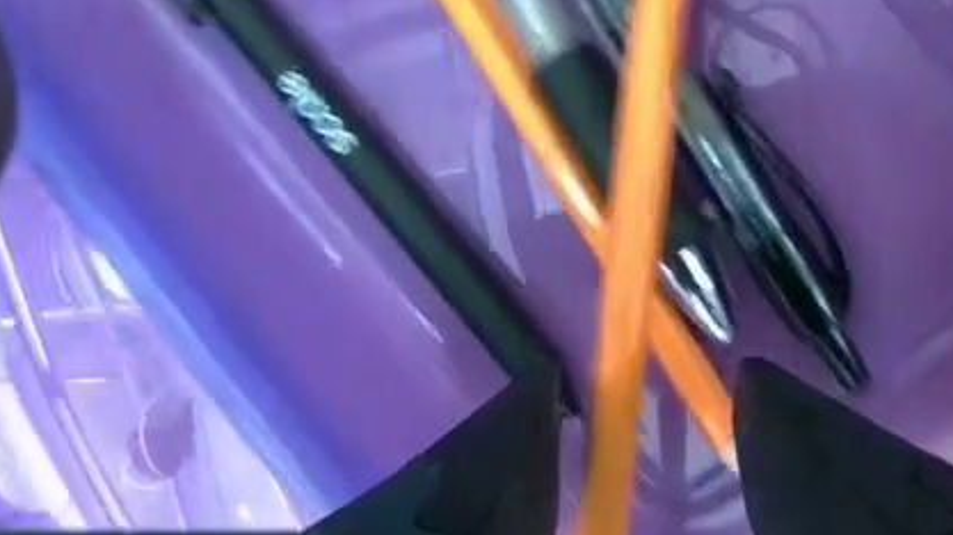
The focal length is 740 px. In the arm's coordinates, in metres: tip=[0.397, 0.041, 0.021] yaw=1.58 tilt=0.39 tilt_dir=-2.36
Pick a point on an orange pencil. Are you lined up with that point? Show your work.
Orange pencil: at (631, 218)
Going straight down, the gripper lands at: (653, 396)
Error right in the image ≈ -0.003 m
Error up in the image ≈ 0.026 m
Image right, in the arm's axes = (cos(yaw), sin(yaw)) = (cos(1.58), sin(1.58)) = (-0.009, 1.000)
Image up, in the arm's axes = (-sin(yaw), cos(yaw)) = (-1.000, -0.009)
Move = error right × image right + error up × image up = -0.003 × (-0.009, 1.000) + 0.026 × (-1.000, -0.009) = (-0.026, -0.003) m
Target = tip + move = (0.397, 0.041) + (-0.026, -0.003) = (0.371, 0.038) m
Distance to move = √((-0.026)² + (-0.003)²) = 0.026 m
Lined up (within 0.02 m)? 0.026 ≥ 0.02, so no
